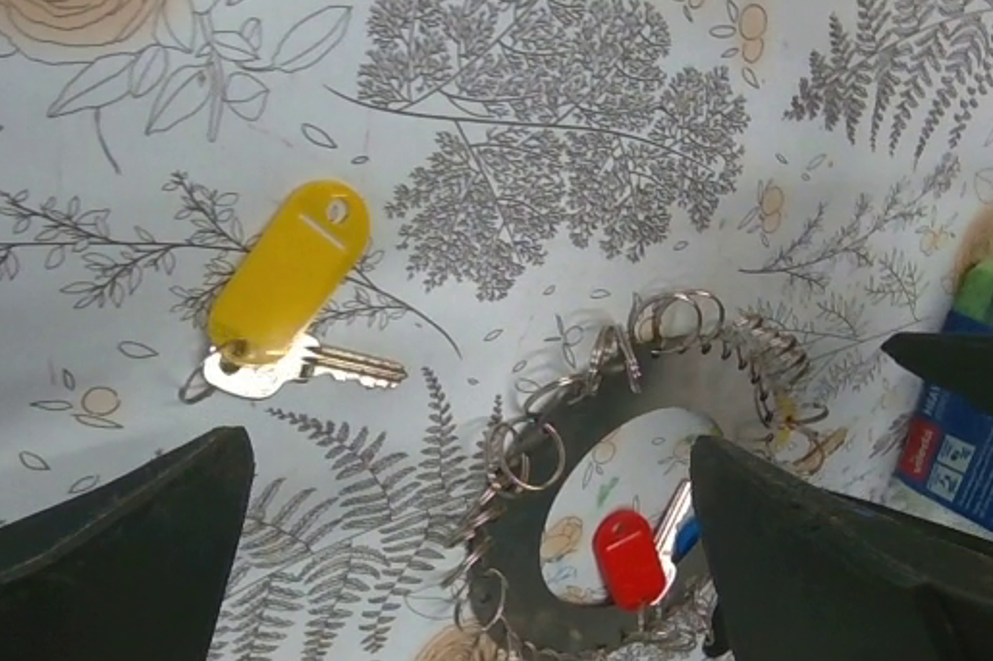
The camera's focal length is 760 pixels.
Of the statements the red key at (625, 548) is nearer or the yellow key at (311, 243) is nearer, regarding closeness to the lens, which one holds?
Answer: the yellow key is nearer
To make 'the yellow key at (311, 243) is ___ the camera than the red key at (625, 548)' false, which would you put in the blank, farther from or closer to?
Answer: farther from
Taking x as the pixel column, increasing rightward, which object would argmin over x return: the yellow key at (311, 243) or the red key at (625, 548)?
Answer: the yellow key
